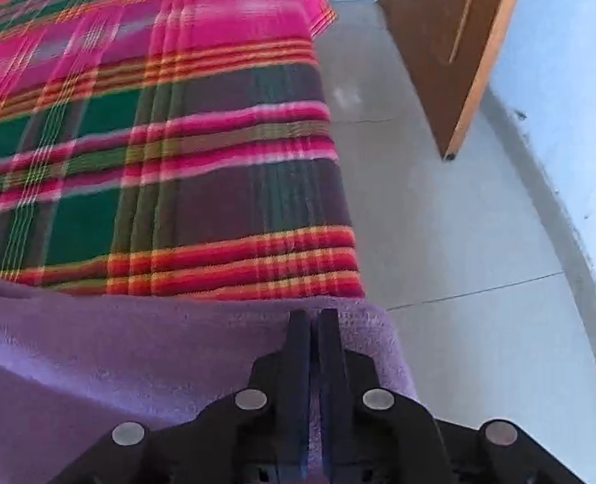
Range to the spot at pixel [564, 33]? Reply in plain English.
Depth: 82.4 cm.
Give the 3D distance separating the spot at pixel [564, 33] and the spot at pixel [334, 273]. Reply in plain English.
Around 116.8 cm.
What's the z-distance of the spot at pixel [536, 232] from the camera? Reply in plain English.
It's 104.7 cm away.
What's the distance from my viewpoint to the spot at pixel [112, 255]? Reply in plain English.
It's roughly 17.7 cm from the lens.
